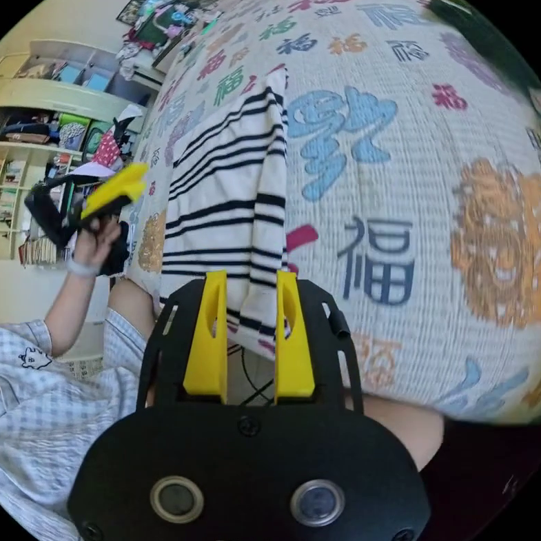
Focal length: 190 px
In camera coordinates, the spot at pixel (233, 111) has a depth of 0.284 m.
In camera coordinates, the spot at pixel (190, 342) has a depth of 0.071 m.
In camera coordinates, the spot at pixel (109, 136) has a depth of 0.744 m.
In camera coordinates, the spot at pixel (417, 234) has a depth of 0.153 m.
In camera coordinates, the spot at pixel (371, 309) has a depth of 0.173 m.
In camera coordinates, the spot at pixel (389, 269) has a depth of 0.167 m.
